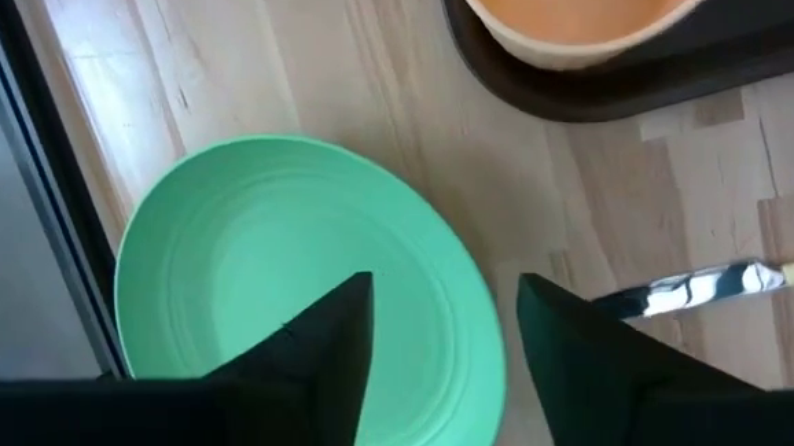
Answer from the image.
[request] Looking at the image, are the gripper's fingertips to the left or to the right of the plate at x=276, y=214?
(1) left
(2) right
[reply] 2
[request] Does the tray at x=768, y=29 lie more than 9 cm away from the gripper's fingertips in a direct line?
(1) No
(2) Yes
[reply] 2
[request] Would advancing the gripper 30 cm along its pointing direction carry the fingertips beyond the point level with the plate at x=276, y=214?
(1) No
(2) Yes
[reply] 2
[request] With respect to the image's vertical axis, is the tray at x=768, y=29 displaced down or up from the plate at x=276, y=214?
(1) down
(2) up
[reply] 2
